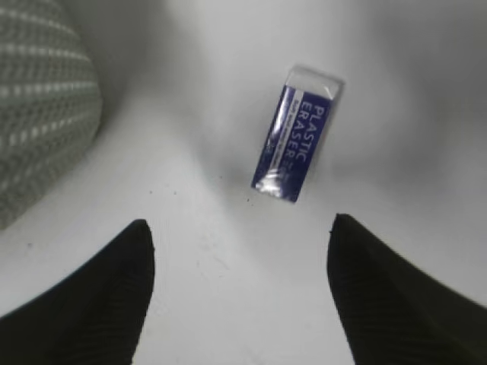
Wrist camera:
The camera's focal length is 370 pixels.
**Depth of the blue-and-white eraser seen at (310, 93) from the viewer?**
13.2 cm

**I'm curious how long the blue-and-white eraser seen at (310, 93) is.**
4.9 cm

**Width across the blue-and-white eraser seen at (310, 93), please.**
1.8 cm

